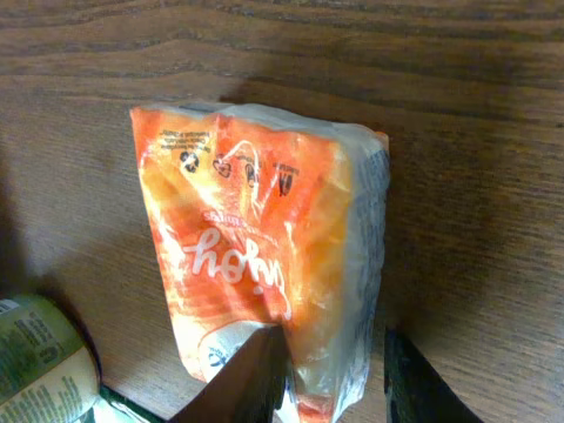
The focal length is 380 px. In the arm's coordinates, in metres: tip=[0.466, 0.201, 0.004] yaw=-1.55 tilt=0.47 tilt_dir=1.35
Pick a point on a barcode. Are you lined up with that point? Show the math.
Barcode: at (4, 306)
Where the gripper would land: (324, 350)
Offset right in the picture ≈ -0.155 m
Offset up in the picture ≈ -0.030 m, after correcting for the viewing angle (in raw pixels, the point is above the landing spot)
Picture right, in the arm's axes = (cos(yaw), sin(yaw)) = (cos(-1.55), sin(-1.55)) = (0.021, -1.000)
Picture up, in the arm's axes = (-sin(yaw), cos(yaw)) = (1.000, 0.021)
Move = offset right * picture right + offset up * picture up = -0.155 * (0.021, -1.000) + (-0.030) * (1.000, 0.021) = (-0.033, 0.154) m
Goal = tip + move = (0.466, 0.201) + (-0.033, 0.154) = (0.433, 0.355) m
Length of the move = sqrt((-0.033)^2 + 0.154^2) = 0.157 m
Lined up (within 0.02 m)? 0.157 >= 0.02, so no
